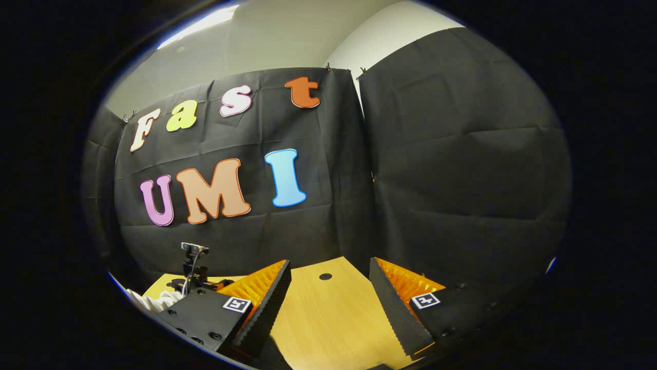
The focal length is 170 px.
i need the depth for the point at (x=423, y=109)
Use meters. 0.530 meters
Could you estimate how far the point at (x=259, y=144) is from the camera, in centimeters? 74.5 centimeters
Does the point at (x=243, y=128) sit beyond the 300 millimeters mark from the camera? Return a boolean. true
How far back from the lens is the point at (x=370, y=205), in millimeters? 933 millimeters
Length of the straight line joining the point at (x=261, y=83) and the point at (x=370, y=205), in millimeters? 1046 millimeters
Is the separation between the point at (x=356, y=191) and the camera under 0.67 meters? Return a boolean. false
